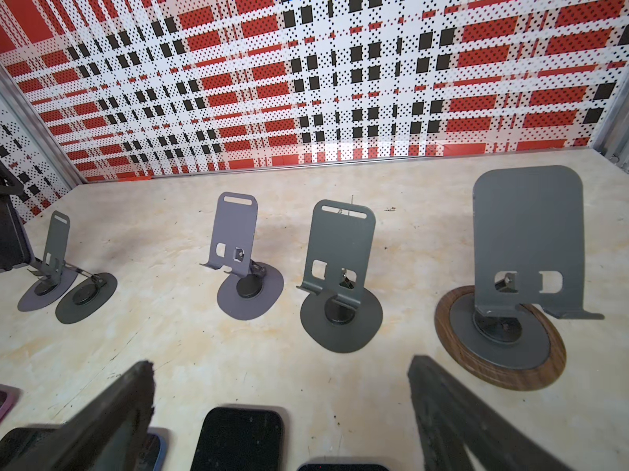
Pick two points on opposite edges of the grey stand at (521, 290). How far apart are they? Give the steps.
Physical size ≈ 15.1 cm
Edge pixels: (502, 169), (534, 367)
Size in the image = √((534 − 502)² + (367 − 169)²) = 201 px
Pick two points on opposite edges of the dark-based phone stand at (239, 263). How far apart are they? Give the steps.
Physical size ≈ 13.6 cm
Edge pixels: (217, 200), (258, 316)
Size in the image = √((258 − 217)² + (316 − 200)²) = 123 px
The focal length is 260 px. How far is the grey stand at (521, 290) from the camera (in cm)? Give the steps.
Depth = focal length × physical size ÷ size in the image = 260 × 15.1 ÷ 201 = 19.5 cm
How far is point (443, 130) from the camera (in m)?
0.500
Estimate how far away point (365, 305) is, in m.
0.287
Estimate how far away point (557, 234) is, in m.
0.184
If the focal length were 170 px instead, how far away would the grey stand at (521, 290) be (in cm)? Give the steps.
Depth = focal length × physical size ÷ size in the image = 170 × 15.1 ÷ 201 = 12.8 cm
